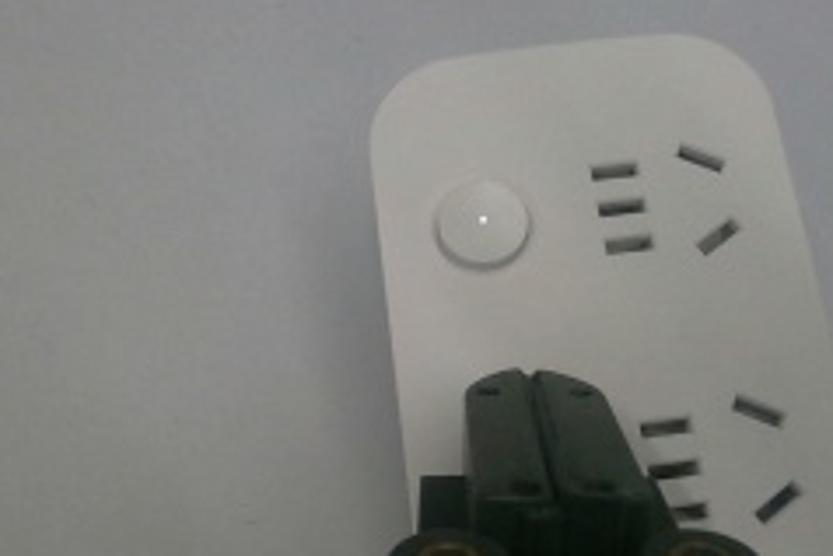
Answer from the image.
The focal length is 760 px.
Q1. To get the round white button to the white power strip, which way does it have to go in the frame: down or up?
A1. down

Q2. Across the image, toward the round white button, which way does the white power strip need to go? Left or right?
A2. left

Q3. Is the round white button less than 2.6cm in width? (yes/no)
A3. yes

